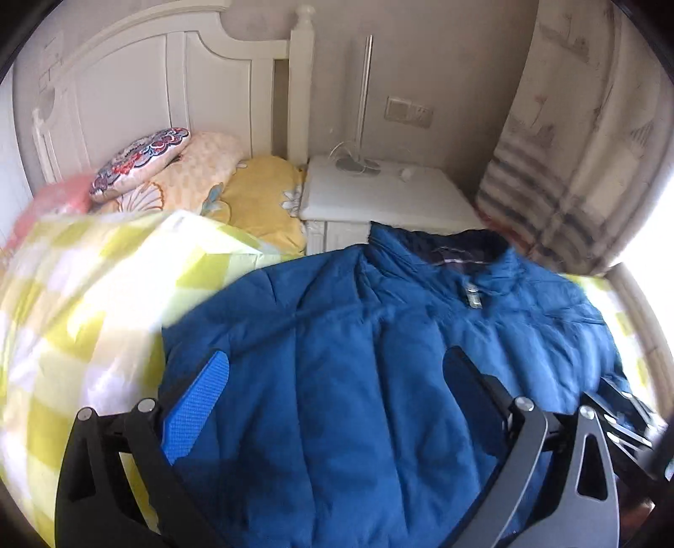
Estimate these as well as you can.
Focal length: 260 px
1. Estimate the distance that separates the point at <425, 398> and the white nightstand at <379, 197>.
The 3D distance between the point at <425, 398> and the white nightstand at <379, 197> comes to 615 mm.
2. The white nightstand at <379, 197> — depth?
From the look of it, the white nightstand at <379, 197> is 680 mm from the camera.
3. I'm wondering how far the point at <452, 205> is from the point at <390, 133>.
distance from the point at <390, 133> to the point at <452, 205> is roughly 349 mm
